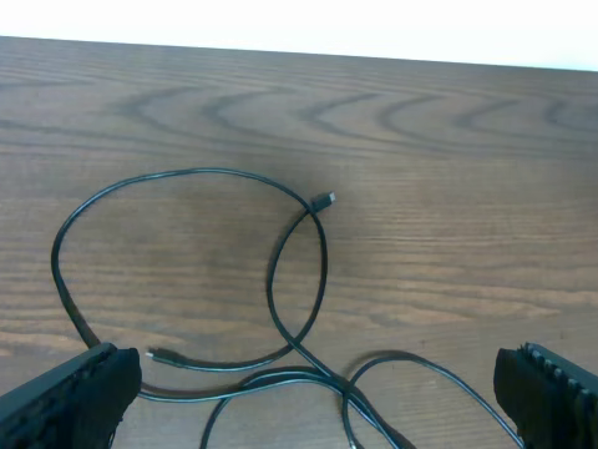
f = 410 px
camera proximity the spot at (577, 383) vs the spot at (536, 117):
spot at (577, 383)
nearer item, the spot at (592, 167) vs the spot at (115, 357):
spot at (115, 357)
farther target (the spot at (356, 104), the spot at (344, 359)):
spot at (356, 104)
camera-to-spot at (467, 348) distance (centimetres):
37.6
point-to-point distance the spot at (356, 104)–the spot at (344, 359) (centimetres):
29.7
